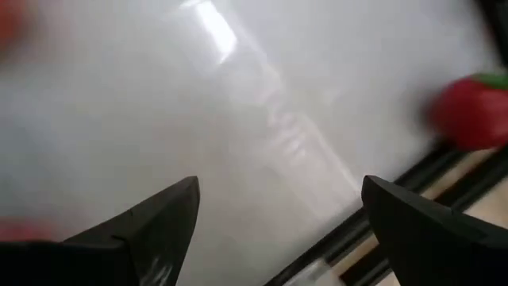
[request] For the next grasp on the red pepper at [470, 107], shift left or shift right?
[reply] right
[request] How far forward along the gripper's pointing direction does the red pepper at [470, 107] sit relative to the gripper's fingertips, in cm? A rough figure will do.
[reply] 11 centimeters
